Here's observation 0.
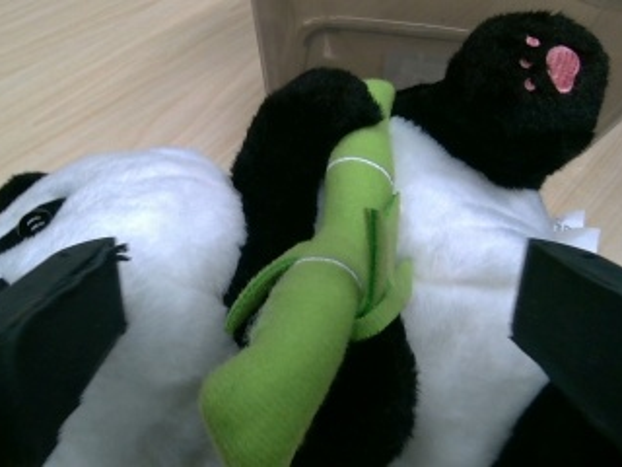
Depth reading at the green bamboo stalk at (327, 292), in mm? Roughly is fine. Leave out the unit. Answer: 82
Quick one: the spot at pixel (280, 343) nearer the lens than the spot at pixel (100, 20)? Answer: yes
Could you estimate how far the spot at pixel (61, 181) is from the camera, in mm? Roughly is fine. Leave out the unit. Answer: 130
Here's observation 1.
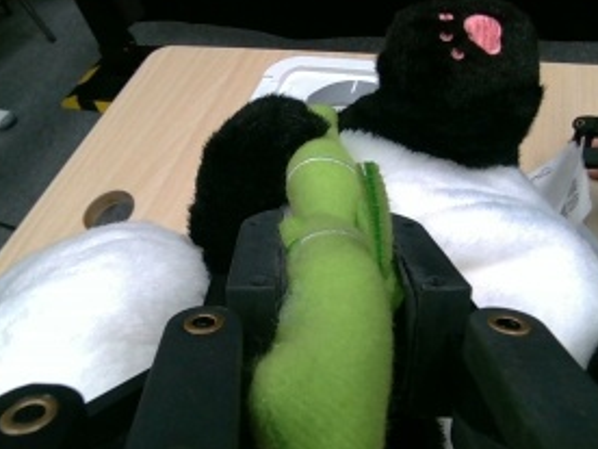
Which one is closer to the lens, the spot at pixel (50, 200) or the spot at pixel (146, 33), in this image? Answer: spot at pixel (50, 200)
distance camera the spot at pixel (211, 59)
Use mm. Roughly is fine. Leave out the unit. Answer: 546
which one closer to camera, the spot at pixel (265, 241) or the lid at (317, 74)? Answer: spot at pixel (265, 241)
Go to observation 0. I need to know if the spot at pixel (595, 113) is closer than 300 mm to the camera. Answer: yes
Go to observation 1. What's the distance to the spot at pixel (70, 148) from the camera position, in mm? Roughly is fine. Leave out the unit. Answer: 1520
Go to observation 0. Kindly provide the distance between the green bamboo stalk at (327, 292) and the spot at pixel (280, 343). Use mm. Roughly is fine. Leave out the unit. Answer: 15
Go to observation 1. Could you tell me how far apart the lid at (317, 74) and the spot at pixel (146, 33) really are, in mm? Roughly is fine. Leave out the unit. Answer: 1426
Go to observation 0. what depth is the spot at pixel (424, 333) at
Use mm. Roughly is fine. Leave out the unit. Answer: 107
